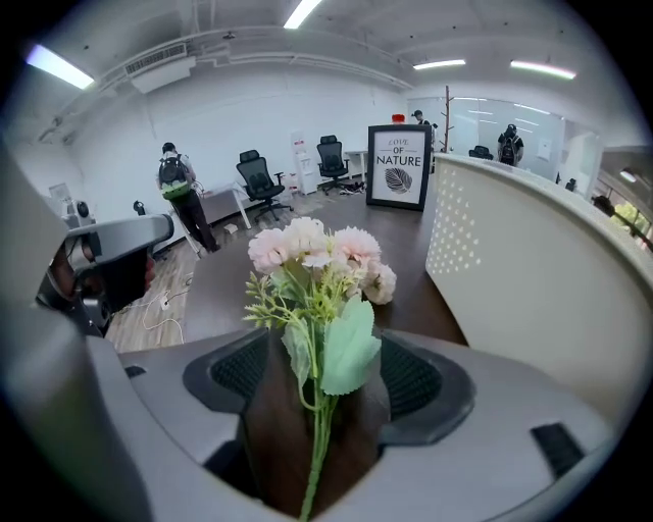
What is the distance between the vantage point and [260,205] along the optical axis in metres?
3.04

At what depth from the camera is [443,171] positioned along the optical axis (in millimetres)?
114

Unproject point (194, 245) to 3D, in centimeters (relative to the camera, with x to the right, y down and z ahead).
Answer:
(-194.0, -18.4, 192.3)

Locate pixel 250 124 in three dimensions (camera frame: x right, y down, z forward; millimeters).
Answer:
(-1389, -2532, 2237)

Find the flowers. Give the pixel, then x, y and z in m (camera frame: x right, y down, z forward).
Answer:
(316, 255), at (-0.006, -0.002, 0.130)

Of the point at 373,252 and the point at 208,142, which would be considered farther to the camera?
the point at 208,142

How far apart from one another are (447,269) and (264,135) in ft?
11.76

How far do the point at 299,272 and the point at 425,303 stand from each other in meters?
0.15

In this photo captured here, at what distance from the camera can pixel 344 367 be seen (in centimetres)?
8.5

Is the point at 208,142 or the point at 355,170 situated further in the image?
the point at 355,170

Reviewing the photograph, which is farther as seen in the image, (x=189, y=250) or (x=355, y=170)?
(x=355, y=170)

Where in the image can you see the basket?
(531,255)

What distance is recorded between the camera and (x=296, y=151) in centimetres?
280.5

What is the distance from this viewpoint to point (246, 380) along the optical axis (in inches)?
2.37

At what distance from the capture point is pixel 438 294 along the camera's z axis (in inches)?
6.36

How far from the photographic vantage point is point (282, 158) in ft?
9.31

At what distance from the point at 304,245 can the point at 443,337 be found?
16.4 centimetres

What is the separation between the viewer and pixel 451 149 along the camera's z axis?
2806 millimetres

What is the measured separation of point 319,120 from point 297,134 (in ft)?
2.14
